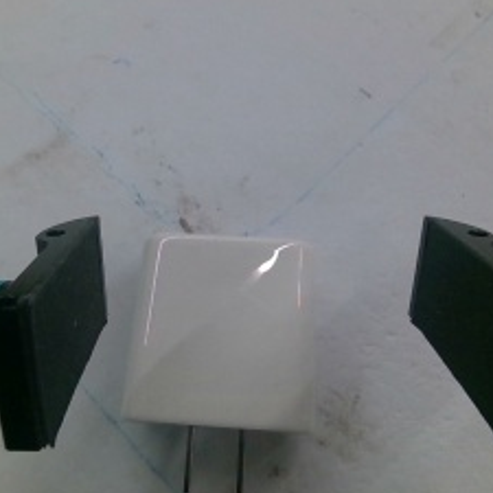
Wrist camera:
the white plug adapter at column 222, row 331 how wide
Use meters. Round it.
0.04 meters
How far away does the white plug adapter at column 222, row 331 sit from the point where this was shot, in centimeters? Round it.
12 centimeters
